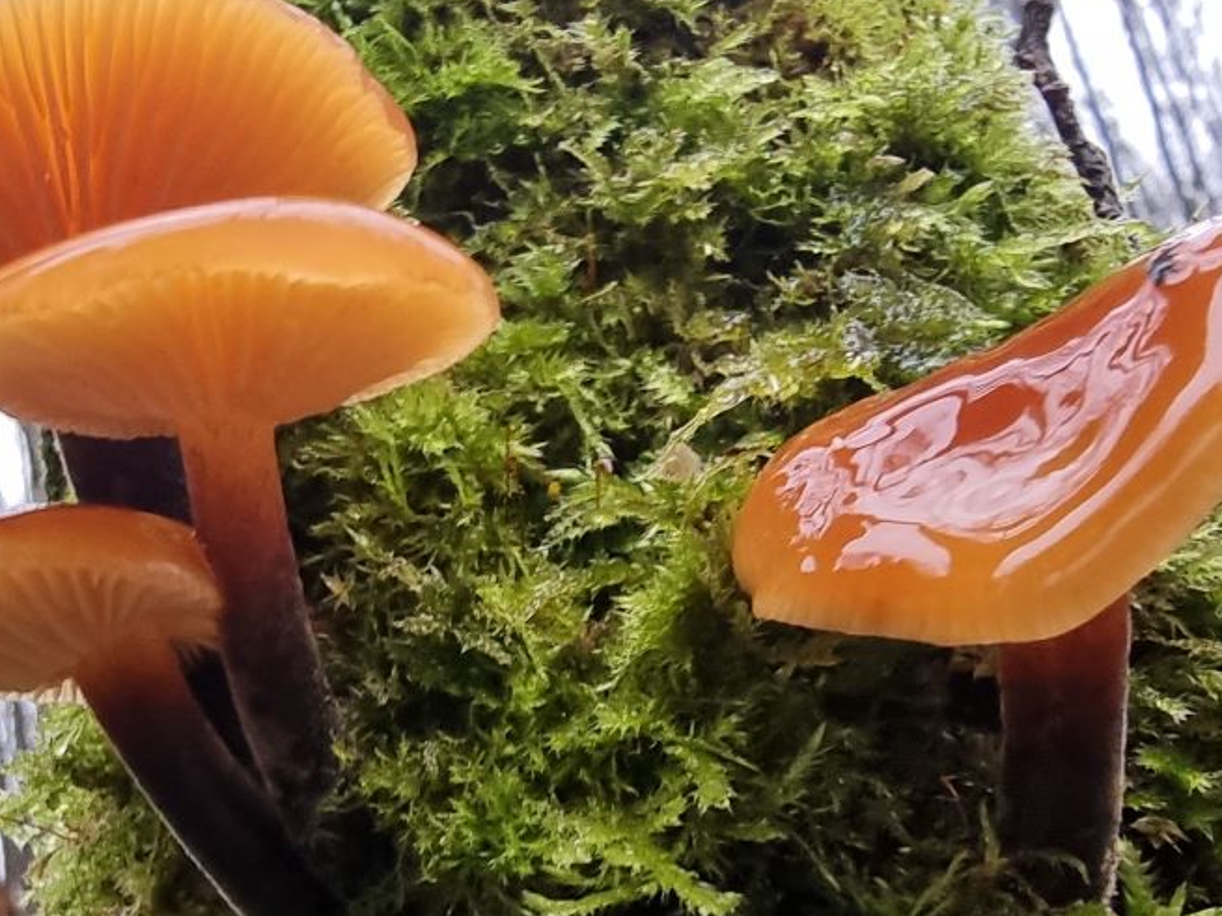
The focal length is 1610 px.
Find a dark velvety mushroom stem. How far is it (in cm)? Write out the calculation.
Pixel: (262, 610)
Edges: (226, 431), (303, 831)
Size in the image = √((303 − 226)² + (831 − 431)²) = 407 px
Physical size ≈ 3.1 cm
Distance from the camera = focal length × physical size ÷ size in the image = 1610 × 3.1 ÷ 407 = 12.3 cm
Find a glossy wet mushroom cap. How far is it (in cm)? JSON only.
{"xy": [23, 137], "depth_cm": 12.5}
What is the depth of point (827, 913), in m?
0.111
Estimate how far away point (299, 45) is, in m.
0.121
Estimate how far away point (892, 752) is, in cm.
11.5
